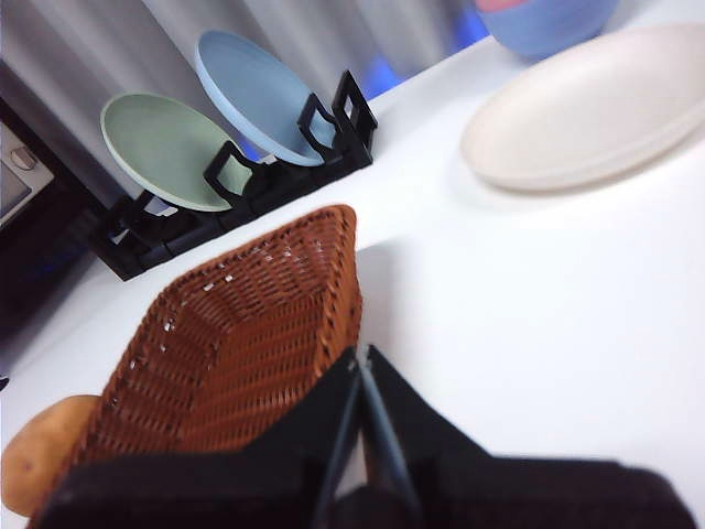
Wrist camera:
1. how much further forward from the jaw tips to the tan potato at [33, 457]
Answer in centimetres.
roughly 17.3 centimetres
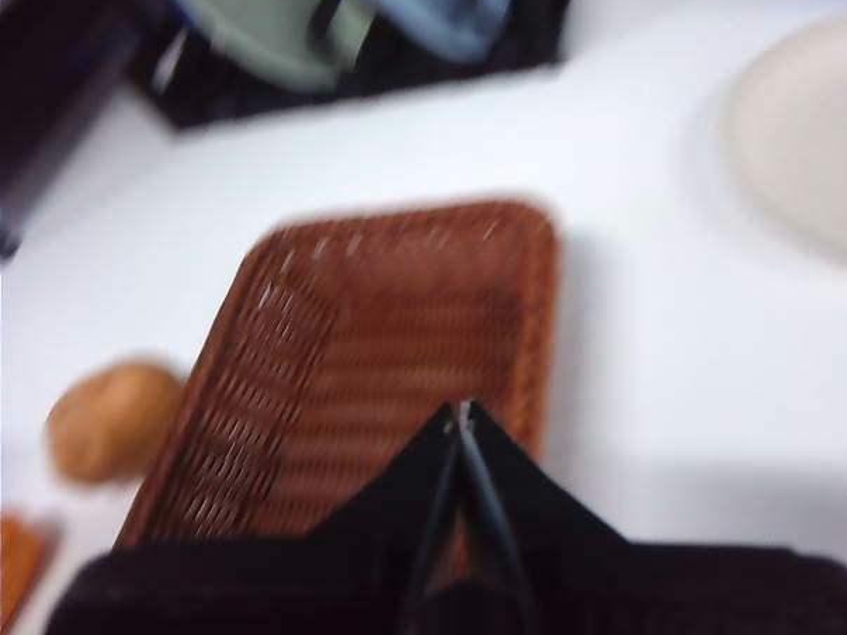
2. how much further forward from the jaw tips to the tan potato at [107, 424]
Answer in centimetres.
roughly 20.1 centimetres
